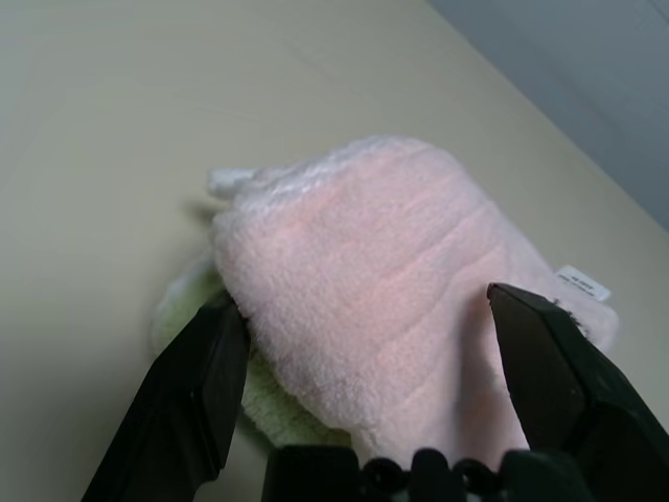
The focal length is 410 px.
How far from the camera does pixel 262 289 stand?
0.367 feet

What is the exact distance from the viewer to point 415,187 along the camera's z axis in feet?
0.455

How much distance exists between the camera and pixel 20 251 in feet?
0.505

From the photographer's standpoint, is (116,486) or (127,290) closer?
(116,486)

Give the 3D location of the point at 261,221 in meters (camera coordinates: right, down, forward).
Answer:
(-0.020, -0.010, 0.114)

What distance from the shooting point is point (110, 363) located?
151 millimetres

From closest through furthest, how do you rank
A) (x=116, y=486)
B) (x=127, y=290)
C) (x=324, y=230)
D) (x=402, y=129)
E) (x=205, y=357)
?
(x=116, y=486)
(x=205, y=357)
(x=324, y=230)
(x=127, y=290)
(x=402, y=129)

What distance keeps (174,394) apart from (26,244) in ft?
0.406

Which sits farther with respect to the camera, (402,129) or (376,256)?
(402,129)

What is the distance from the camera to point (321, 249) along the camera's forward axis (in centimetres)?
12.0

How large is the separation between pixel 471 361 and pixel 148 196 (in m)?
0.161

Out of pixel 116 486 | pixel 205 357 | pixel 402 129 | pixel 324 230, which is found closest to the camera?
pixel 116 486

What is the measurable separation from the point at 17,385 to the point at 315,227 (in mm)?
109

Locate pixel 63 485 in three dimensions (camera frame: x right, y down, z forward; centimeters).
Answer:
(-8.3, 7.0, 12.6)

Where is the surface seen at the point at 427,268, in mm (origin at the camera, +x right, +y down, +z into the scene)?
(29, 4, 129)

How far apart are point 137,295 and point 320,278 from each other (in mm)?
94

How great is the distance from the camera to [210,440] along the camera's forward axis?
3.25 inches

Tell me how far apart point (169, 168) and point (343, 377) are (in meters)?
0.156

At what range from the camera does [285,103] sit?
12.20 inches

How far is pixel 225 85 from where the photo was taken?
279 millimetres

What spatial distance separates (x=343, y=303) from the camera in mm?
115

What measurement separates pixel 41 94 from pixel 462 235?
0.203 meters

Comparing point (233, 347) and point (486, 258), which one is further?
point (486, 258)
